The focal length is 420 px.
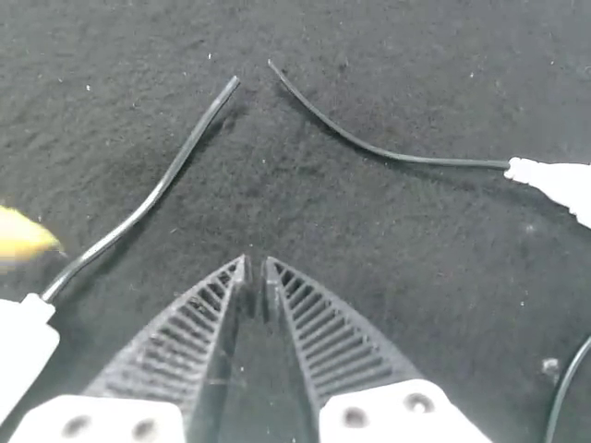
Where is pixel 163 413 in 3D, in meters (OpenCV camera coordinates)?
(-0.022, 0.035, 0.074)

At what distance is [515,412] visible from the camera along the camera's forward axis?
16.4 cm

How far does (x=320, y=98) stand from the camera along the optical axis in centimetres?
21.1

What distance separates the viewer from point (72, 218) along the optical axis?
0.621 feet

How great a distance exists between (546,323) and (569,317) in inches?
0.42

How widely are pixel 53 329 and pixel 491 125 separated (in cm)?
21.6

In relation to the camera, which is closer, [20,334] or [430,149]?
[20,334]

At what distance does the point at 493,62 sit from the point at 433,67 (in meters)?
0.032

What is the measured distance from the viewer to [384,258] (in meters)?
0.185

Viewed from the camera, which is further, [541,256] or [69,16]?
[69,16]

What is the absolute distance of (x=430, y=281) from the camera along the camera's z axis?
0.595ft

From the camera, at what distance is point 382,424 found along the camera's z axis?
0.240 feet

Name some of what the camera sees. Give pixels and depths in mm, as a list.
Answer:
- black cloth (388, 212): 192 mm
- white plug (554, 180): 183 mm

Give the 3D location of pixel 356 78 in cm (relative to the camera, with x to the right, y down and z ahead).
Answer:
(3.4, -6.9, 21.5)

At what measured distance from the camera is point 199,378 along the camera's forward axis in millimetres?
85

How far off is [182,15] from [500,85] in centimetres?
17.0

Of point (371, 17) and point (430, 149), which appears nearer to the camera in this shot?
point (430, 149)

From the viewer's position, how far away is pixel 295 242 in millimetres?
187
